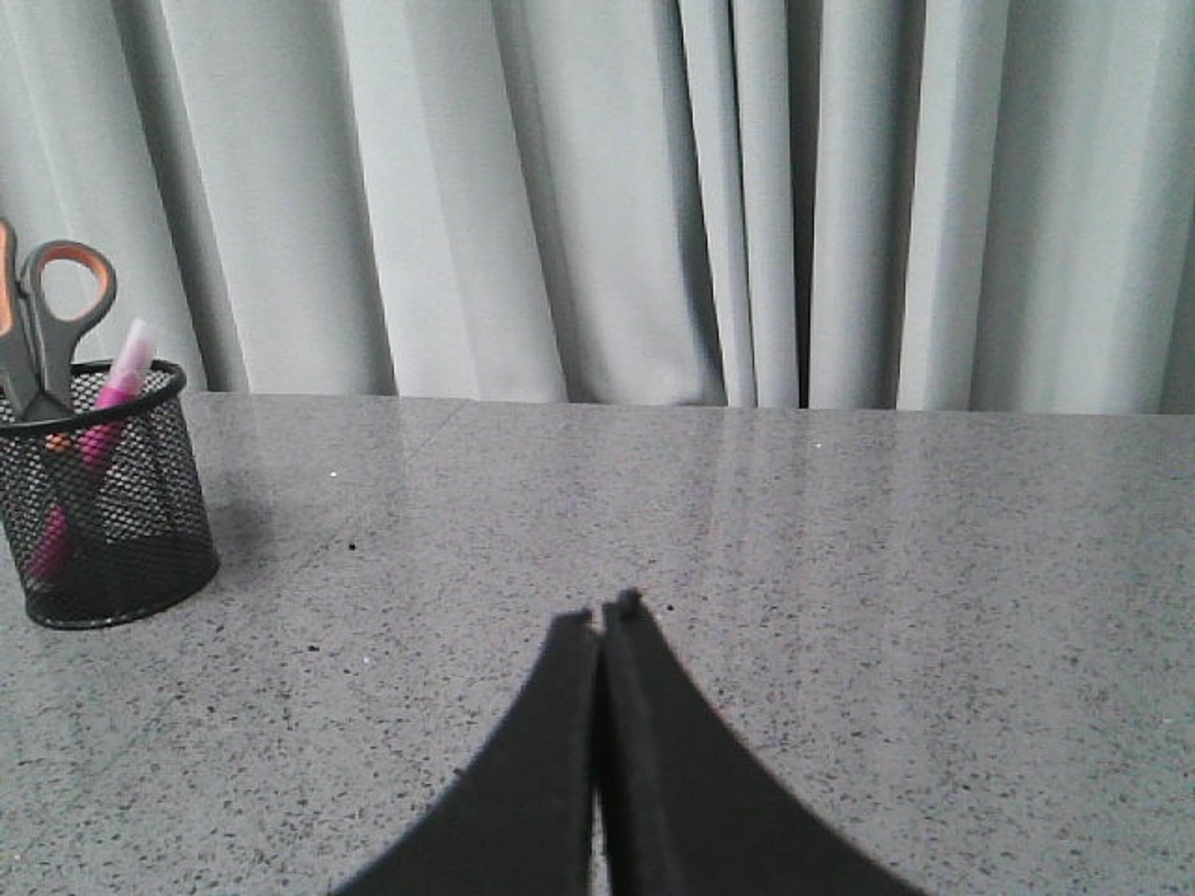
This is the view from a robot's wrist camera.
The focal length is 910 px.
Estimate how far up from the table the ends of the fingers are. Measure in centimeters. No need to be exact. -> The tool tip's height over the table is 14 centimeters.
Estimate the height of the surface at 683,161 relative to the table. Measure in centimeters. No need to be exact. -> Measured up from the table, the surface at 683,161 is at 16 centimeters.
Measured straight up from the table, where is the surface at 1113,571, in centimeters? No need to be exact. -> Relative to the table, the height of the surface at 1113,571 is 0 centimeters.
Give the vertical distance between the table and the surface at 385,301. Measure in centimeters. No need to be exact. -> The surface at 385,301 is 7 centimeters above the table.
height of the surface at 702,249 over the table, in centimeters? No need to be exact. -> Measured up from the table, the surface at 702,249 is at 10 centimeters.
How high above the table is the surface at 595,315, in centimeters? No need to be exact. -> Relative to the table, the height of the surface at 595,315 is 5 centimeters.
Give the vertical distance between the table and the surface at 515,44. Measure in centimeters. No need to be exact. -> The surface at 515,44 is 24 centimeters above the table.
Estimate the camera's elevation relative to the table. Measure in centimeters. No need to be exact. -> The lens's height over the table is 21 centimeters.
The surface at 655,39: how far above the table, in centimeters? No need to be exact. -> Relative to the table, the height of the surface at 655,39 is 24 centimeters.
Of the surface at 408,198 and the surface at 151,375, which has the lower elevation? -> Of the surface at 408,198 and the surface at 151,375, the surface at 151,375 is lower.
